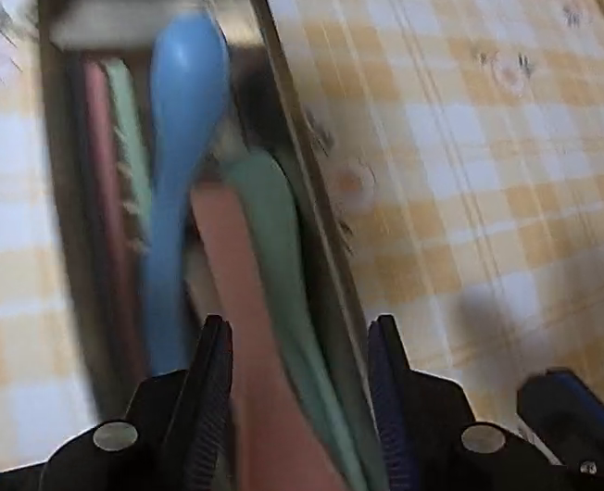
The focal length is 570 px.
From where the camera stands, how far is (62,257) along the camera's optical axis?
16.0 centimetres

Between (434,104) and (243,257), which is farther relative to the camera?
(434,104)

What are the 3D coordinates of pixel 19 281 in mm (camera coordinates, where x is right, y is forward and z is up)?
(-101, 188, -15)

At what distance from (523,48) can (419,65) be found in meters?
0.117

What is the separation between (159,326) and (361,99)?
0.160m

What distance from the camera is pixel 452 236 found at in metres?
0.285

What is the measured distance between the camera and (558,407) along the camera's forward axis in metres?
0.168

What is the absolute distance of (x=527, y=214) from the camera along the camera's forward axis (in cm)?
31.9

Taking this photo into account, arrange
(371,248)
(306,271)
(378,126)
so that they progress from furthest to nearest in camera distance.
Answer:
(378,126) > (371,248) > (306,271)

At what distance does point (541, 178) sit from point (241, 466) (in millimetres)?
256

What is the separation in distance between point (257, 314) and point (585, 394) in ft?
0.379

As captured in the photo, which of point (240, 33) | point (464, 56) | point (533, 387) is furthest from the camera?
point (464, 56)

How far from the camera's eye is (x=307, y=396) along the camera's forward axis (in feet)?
0.672

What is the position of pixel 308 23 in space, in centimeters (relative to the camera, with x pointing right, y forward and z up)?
(0.3, 28.4, 11.6)

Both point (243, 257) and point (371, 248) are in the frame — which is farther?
point (371, 248)

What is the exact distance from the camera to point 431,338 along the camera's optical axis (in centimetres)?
26.1

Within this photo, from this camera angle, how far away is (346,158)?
0.268 metres

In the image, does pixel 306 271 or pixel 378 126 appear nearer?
pixel 306 271

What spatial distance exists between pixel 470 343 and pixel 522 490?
0.210m

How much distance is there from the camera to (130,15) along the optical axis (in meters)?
0.236

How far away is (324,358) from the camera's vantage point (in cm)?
20.8

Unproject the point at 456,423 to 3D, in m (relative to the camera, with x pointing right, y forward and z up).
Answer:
(0.025, 0.087, -0.029)

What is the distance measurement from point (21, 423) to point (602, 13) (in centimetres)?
57.2
